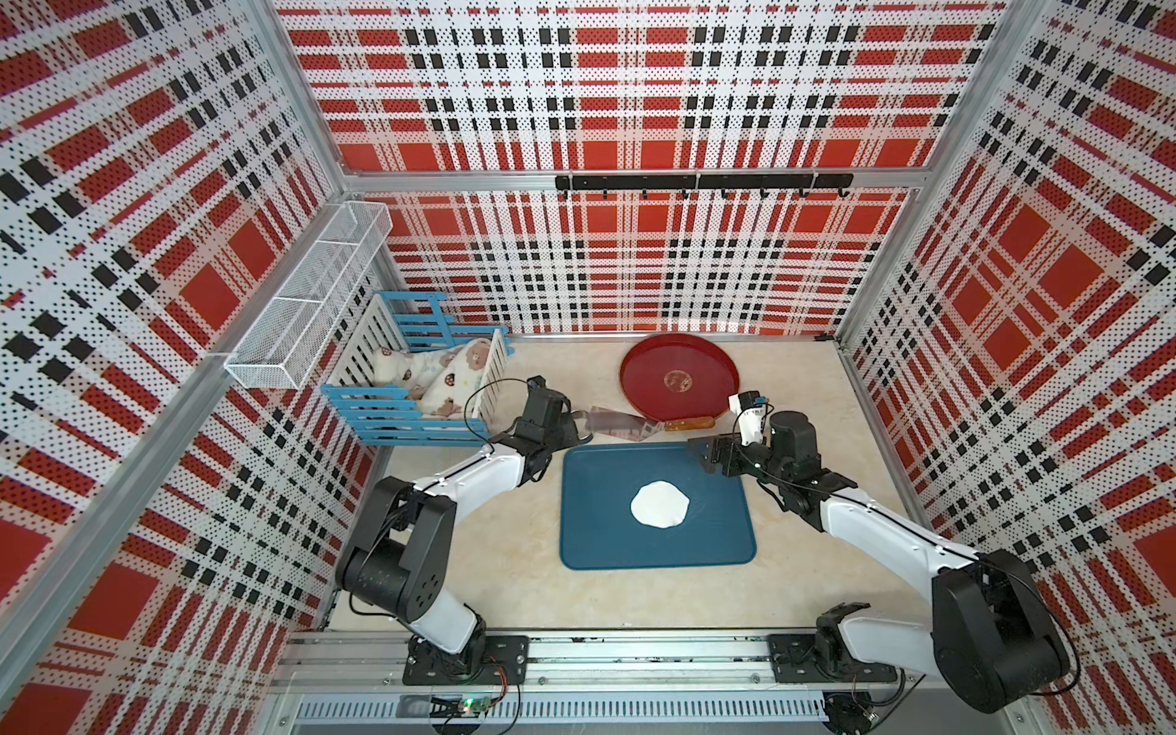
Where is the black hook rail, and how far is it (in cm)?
(801, 182), 90.5 cm
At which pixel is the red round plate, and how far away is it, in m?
(664, 378), 1.144 m
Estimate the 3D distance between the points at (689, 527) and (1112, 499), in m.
0.61
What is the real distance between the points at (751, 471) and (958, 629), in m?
0.35
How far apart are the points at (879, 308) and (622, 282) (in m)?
0.65
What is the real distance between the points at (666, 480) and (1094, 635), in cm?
66.9
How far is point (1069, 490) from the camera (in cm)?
66.2
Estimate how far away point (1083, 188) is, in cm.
63.9
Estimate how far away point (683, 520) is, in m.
0.90
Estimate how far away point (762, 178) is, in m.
0.88
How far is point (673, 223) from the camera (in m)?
1.03
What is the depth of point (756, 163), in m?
0.91
